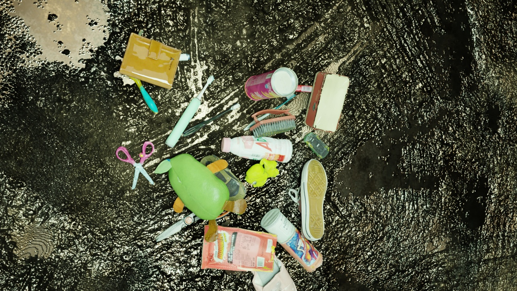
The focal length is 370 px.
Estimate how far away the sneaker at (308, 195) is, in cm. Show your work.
Opposite edges: (313, 159), (308, 239)
True size across the line of sight ≈ 23.9 cm
Size in the image = √((313 − 308)² + (239 − 159)²) = 80 px
Distance = focal length × true size / size in the image = 370 × 23.9 / 80 = 110.5 cm
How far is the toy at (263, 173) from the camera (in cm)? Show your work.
Opposite edges: (247, 182), (276, 162)
True size across the line of sight ≈ 10.2 cm
Size in the image = √((276 − 247)² + (182 − 162)²) = 35 px
Distance = focal length × true size / size in the image = 370 × 10.2 / 35 = 107.8 cm
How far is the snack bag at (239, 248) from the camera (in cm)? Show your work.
Opposite edges: (202, 246), (274, 251)
True size across the line of sight ≈ 20.2 cm
Size in the image = √((274 − 202)² + (251 − 246)²) = 72 px
Distance = focal length × true size / size in the image = 370 × 20.2 / 72 = 103.8 cm
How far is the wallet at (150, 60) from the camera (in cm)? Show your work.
Opposite edges: (125, 52), (176, 69)
True size across the line of sight ≈ 13.7 cm
Size in the image = √((176 − 125)² + (69 − 52)²) = 54 px
Distance = focal length × true size / size in the image = 370 × 13.7 / 54 = 93.9 cm
